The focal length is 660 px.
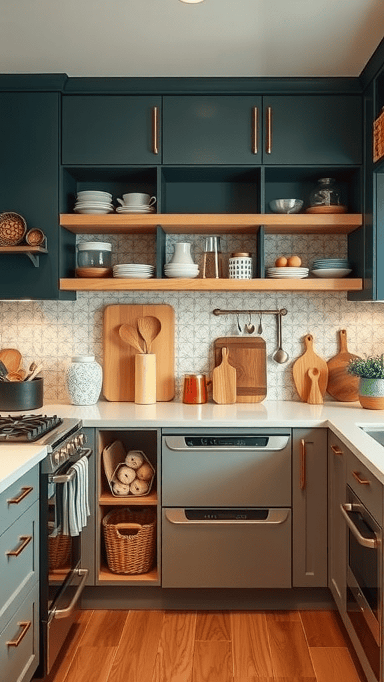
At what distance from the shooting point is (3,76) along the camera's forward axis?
3.21m

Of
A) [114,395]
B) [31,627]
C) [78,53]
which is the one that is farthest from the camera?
[114,395]

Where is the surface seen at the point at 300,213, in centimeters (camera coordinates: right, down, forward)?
(57, -68, 349)

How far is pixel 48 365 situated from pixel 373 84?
7.16ft

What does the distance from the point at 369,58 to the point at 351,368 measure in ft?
4.73

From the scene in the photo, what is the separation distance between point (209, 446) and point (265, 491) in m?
0.32

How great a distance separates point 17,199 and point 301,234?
1507mm

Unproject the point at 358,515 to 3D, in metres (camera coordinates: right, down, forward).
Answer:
(0.60, 0.63, 2.36)

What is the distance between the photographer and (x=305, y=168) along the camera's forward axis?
3.27m

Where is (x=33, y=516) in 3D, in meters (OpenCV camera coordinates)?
(-0.53, 0.59, 2.21)

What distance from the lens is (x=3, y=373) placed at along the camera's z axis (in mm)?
3311

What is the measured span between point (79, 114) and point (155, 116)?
380mm

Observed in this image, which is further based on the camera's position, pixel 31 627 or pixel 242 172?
pixel 242 172

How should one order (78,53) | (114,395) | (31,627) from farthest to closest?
(114,395) > (78,53) > (31,627)

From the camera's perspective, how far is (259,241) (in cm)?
328

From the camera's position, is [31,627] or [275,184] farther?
[275,184]

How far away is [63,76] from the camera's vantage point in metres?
3.19

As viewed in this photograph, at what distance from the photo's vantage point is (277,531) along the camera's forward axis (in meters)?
2.97

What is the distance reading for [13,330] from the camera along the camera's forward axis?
11.9 ft

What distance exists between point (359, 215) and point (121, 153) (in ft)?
3.98

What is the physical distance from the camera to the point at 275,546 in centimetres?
297

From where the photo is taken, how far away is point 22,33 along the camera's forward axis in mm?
2727
